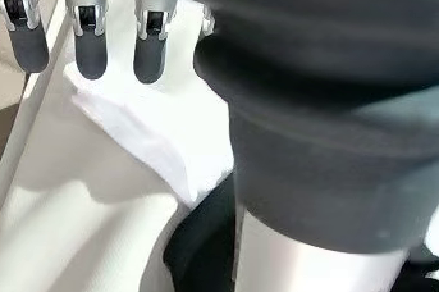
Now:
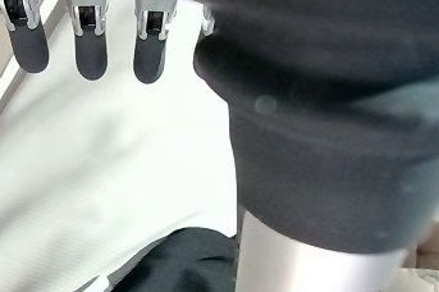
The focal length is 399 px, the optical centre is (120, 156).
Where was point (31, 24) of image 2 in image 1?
on the gripper
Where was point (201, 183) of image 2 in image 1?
hidden
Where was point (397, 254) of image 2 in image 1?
on the gripper
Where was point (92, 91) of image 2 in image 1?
hidden
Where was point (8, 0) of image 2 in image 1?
on the gripper
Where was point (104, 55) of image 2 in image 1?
on the gripper
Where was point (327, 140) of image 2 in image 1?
on the gripper
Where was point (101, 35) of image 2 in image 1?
on the gripper
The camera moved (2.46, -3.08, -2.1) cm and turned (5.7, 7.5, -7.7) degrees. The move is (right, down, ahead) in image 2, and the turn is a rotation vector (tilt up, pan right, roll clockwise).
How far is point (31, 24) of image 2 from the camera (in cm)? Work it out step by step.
Same point in image 1: it moves with the camera, so can't triangulate
Depth: about 15.1 cm
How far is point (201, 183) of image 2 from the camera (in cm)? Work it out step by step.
Same point in image 1: hidden, so can't triangulate
Depth: about 44.4 cm
